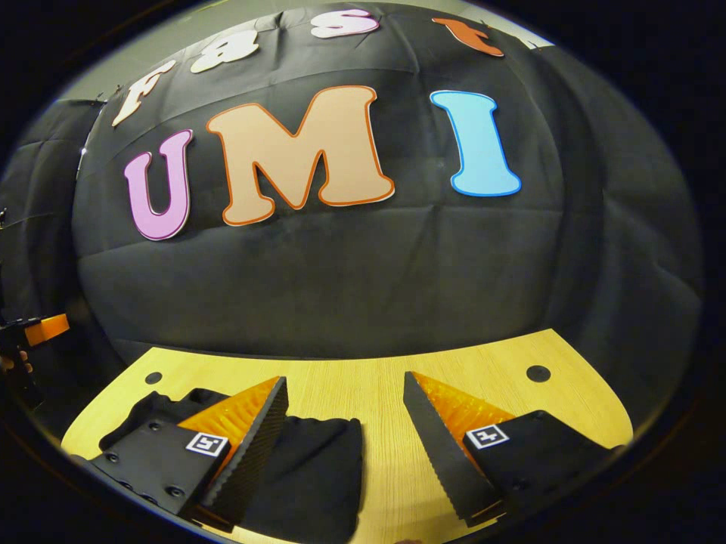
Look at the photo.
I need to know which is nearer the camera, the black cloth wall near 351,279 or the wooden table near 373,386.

The wooden table.

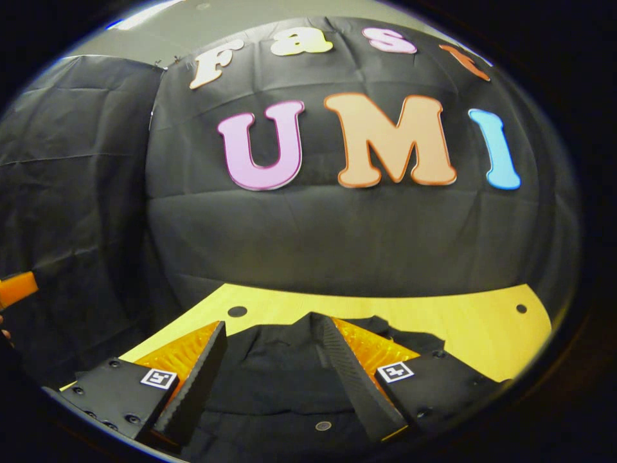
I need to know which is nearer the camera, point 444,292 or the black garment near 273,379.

The black garment near 273,379.

